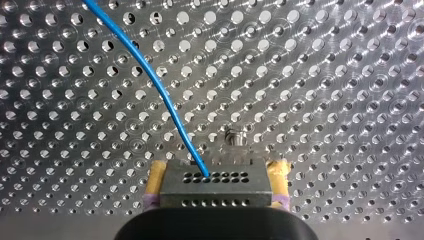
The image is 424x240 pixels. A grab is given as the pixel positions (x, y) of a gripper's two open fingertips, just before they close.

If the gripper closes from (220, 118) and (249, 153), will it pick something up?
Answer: Yes

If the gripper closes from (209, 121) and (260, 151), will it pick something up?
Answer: Yes

